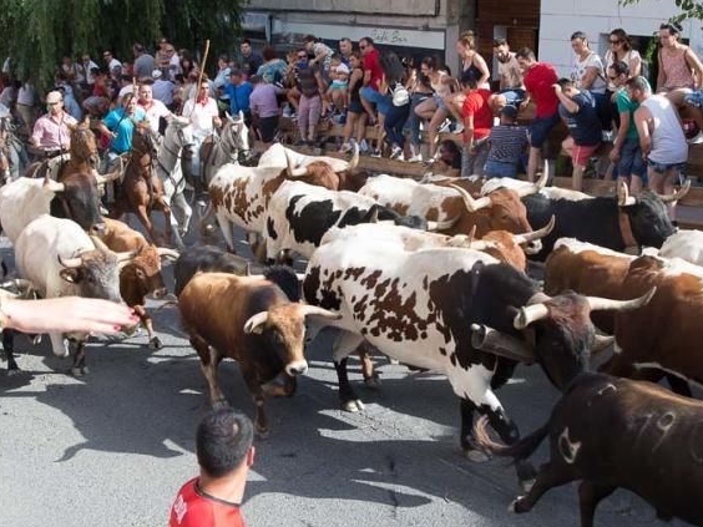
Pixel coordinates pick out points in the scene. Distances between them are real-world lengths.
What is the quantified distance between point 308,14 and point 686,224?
1742 cm

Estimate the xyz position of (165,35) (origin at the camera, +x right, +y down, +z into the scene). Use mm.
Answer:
(-4393, -5381, 22010)

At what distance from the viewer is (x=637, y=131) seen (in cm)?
937

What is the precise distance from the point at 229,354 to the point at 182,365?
143cm

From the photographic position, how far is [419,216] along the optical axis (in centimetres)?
916

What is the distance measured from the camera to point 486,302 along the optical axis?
244 inches

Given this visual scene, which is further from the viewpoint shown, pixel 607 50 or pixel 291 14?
pixel 291 14

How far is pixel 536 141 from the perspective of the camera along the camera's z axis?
34.4 ft

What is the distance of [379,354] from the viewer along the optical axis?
27.5 ft

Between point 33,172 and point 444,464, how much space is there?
24.5 ft

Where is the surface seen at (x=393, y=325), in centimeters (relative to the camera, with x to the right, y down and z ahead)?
(30, 45, 676)

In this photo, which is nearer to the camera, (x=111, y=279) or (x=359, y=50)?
(x=111, y=279)

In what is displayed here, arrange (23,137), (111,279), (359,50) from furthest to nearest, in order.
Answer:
1. (23,137)
2. (359,50)
3. (111,279)

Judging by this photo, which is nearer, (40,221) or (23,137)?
(40,221)

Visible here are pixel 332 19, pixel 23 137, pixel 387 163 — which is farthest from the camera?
pixel 332 19

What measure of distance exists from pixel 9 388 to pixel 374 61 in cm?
788

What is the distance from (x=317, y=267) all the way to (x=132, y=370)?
2.01 m

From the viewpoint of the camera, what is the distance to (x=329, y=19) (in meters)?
24.4

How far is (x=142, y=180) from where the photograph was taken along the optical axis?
11.5 m

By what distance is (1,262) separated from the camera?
28.5 ft

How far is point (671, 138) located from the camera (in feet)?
29.5

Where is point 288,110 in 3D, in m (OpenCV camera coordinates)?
(-1.10, -2.68, 16.31)

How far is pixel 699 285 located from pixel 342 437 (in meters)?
2.67
